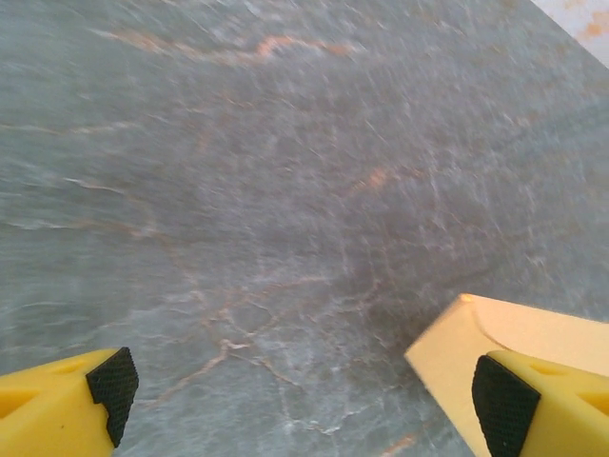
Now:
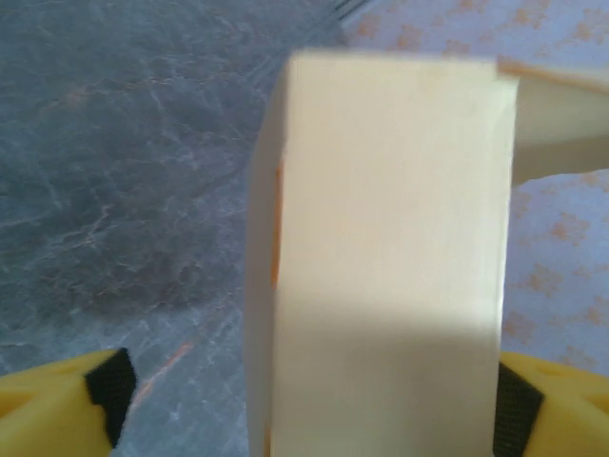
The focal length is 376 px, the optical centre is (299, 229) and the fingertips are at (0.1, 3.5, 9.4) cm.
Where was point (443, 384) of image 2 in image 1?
out of view
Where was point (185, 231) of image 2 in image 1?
[432, 320]
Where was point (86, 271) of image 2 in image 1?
[350, 335]
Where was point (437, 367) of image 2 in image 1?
out of view
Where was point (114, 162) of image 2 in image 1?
[391, 241]
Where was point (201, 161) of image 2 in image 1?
[460, 253]
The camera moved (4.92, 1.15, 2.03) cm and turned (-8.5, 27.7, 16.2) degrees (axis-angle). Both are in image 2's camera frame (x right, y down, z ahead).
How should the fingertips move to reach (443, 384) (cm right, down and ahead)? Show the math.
In image 1: out of view, so can't triangulate
Depth ≈ 7.4 cm
Right of the camera = (x − centre x) × depth ÷ focal length = (443 − 299) × 7.4 ÷ 376 = 2.8 cm
Down from the camera = (y − centre y) × depth ÷ focal length = (384 − 229) × 7.4 ÷ 376 = 3.1 cm
From the fingertips = (right, down, depth) − fingertips = (2.8, 3.1, 7.4) − (0.1, 3.5, 9.4) = (2.7, -0.4, -2.0) cm
Between the fingers? maybe
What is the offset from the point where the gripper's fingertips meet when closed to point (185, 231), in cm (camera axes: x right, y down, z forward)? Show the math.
In image 1: (432, 320)
Lens distortion: small
Without the rotation = (432, 320) rotated by (8.5, -27.7, -16.2) degrees = (257, 246)
Disparity in x = 257 − 185 = 72 px
Pixels from centre = 257 − 299 = -42 px
Depth = (focal length × move right − pixels from centre × move ahead) ÷ disparity = (376 × 4.92 − (-42) × 2.03) ÷ 72 = (1849.92 − (-85.26)) ÷ 72 = 1935.18 ÷ 72 = 26.9 cm
Right of the camera ≈ -8.3 cm
Down from the camera ≈ 0.2 cm
From the fingertips = (right, down, depth) − fingertips = (-8.3, 0.2, 26.9) − (0.1, 3.5, 9.4) = (-8.4, -3.3, 17.5) cm
Between the fingers? no
